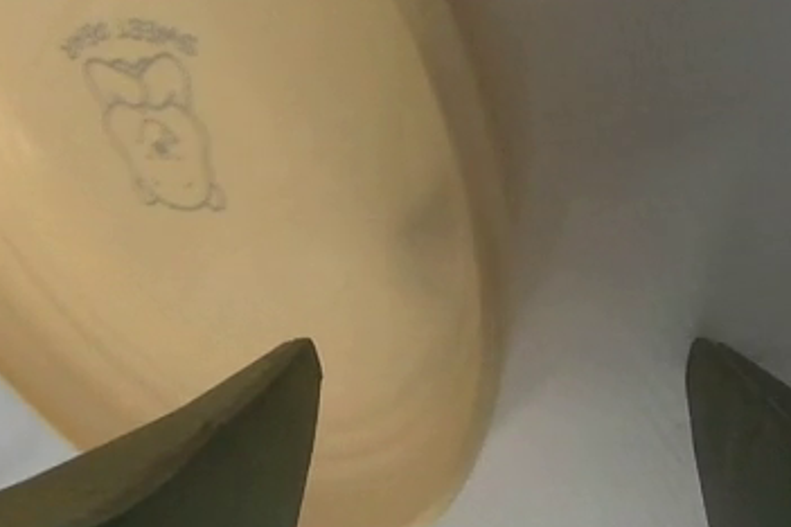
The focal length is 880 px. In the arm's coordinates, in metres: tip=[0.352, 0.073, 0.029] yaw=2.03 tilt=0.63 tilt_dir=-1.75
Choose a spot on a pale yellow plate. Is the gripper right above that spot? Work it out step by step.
Pale yellow plate: pixel (122, 30)
Spot straight below the gripper: (554, 314)
Error right in the picture ~ -0.105 m
Error up in the picture ~ 0.041 m
Picture right, in the arm's axes = (cos(yaw), sin(yaw)) = (cos(2.03), sin(2.03)) = (-0.443, 0.896)
Picture up, in the arm's axes = (-sin(yaw), cos(yaw)) = (-0.896, -0.443)
Move = error right * picture right + error up * picture up = -0.105 * (-0.443, 0.896) + 0.041 * (-0.896, -0.443) = (0.010, -0.112) m
New position = tip + move = (0.352, 0.073) + (0.010, -0.112) = (0.362, -0.039) m
Length of the move = sqrt(0.010**2 + (-0.112)**2) = 0.112 m
Lined up (within 0.02 m)? 0.112 >= 0.02, so no
